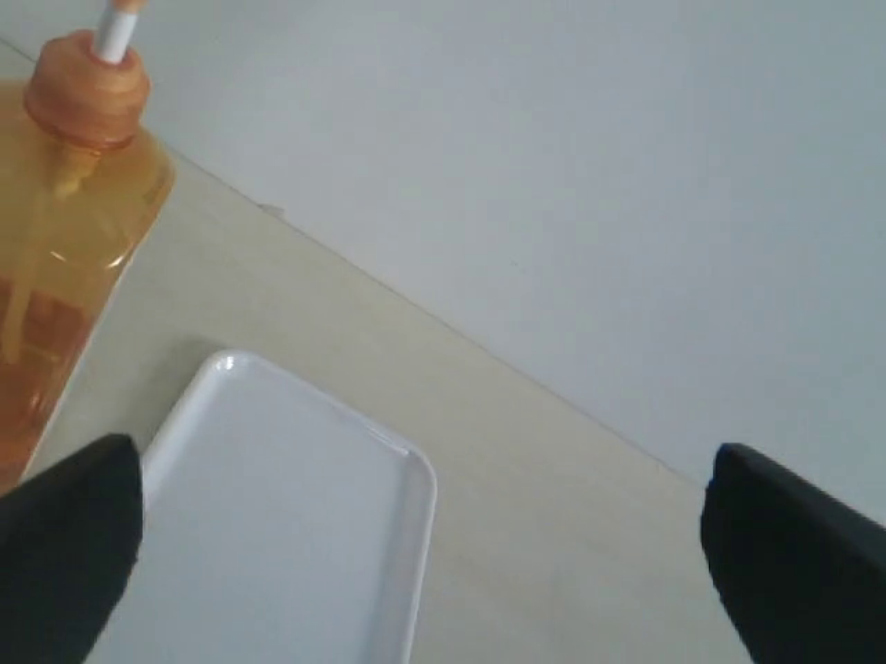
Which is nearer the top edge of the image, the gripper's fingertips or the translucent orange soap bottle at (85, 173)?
The translucent orange soap bottle at (85, 173) is nearer the top of the image than the gripper's fingertips.

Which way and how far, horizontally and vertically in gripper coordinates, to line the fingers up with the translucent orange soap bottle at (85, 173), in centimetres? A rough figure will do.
The gripper should go 12 cm to the left and 3 cm up.

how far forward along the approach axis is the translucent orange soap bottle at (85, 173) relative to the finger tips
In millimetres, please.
134 mm from the fingertips.

